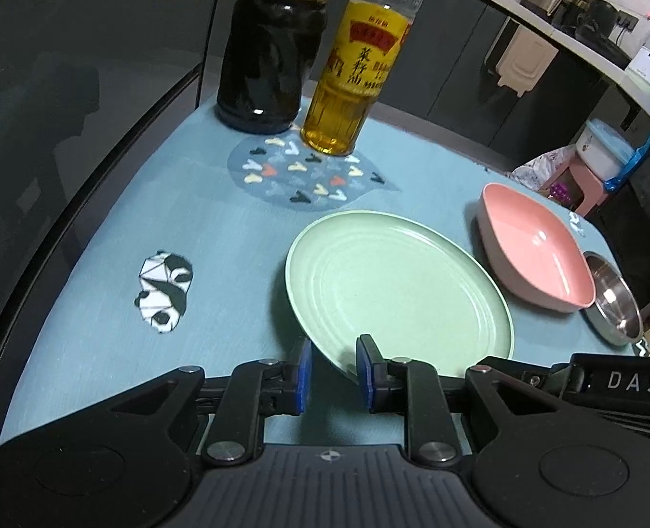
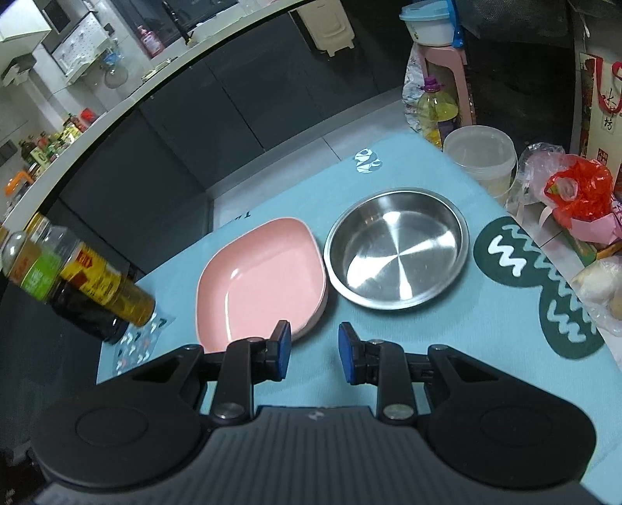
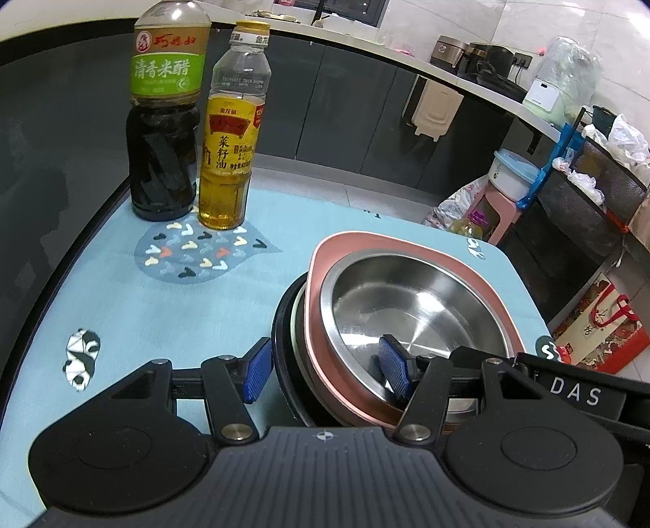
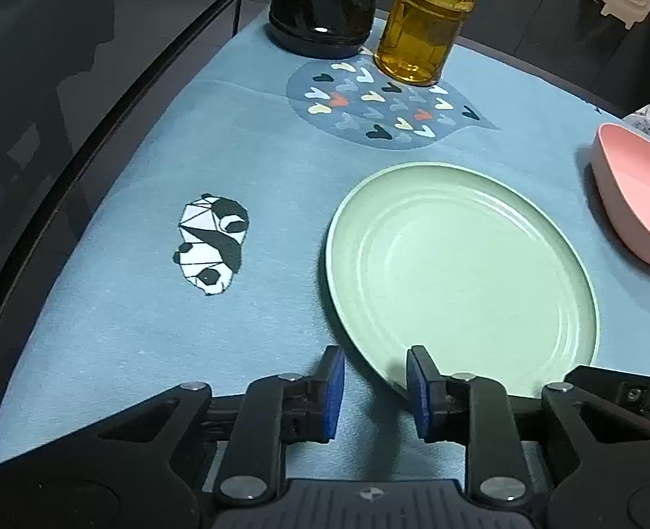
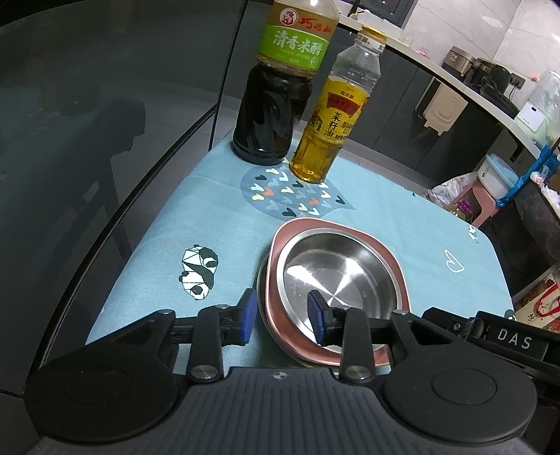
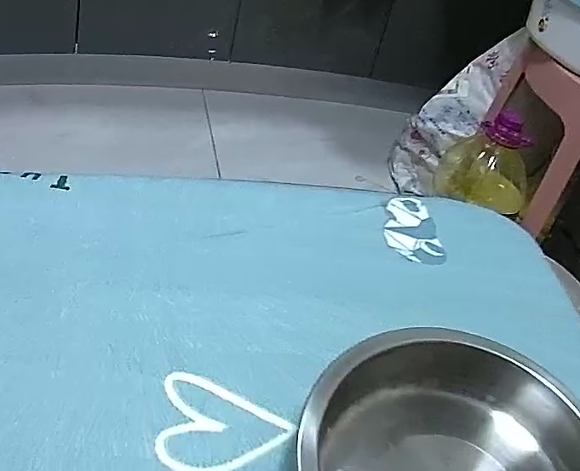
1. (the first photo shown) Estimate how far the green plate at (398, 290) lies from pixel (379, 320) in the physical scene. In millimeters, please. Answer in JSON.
{"answer_mm": 25}
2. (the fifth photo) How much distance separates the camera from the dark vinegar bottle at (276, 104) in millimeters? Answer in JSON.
{"answer_mm": 262}
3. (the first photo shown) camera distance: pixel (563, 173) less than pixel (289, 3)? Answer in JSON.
{"answer": false}
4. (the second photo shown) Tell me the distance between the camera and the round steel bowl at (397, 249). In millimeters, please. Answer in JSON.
{"answer_mm": 239}
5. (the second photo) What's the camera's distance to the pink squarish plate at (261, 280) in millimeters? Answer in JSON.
{"answer_mm": 278}
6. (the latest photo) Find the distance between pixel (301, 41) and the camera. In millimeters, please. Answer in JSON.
{"answer_mm": 1332}
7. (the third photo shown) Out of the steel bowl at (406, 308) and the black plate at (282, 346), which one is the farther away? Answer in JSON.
{"answer": "steel bowl"}
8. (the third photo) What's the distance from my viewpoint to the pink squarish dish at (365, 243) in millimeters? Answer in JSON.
{"answer_mm": 190}
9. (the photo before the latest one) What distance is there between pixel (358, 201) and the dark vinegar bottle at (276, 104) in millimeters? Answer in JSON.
{"answer_mm": 164}
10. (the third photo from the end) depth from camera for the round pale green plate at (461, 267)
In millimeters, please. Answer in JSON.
{"answer_mm": 199}
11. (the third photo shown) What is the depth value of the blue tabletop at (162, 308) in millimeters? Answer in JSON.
{"answer_mm": 215}
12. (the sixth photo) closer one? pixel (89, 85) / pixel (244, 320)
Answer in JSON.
{"answer": "pixel (244, 320)"}
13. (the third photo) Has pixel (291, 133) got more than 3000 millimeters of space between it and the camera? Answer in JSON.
{"answer": false}
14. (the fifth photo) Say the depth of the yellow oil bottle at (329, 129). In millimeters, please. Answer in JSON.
{"answer_mm": 270}
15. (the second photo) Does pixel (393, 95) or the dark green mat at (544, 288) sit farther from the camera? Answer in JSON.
{"answer": "pixel (393, 95)"}
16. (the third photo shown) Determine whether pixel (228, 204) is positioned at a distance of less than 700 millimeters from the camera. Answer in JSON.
{"answer": true}
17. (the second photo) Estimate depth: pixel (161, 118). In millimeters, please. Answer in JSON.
{"answer_mm": 1061}
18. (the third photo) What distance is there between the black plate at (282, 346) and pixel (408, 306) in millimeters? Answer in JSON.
{"answer_mm": 92}
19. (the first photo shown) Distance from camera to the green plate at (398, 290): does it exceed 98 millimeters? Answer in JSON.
{"answer": true}
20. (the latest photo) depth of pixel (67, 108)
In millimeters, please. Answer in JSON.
{"answer_mm": 1235}
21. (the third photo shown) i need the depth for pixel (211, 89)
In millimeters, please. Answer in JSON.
{"answer_mm": 212}
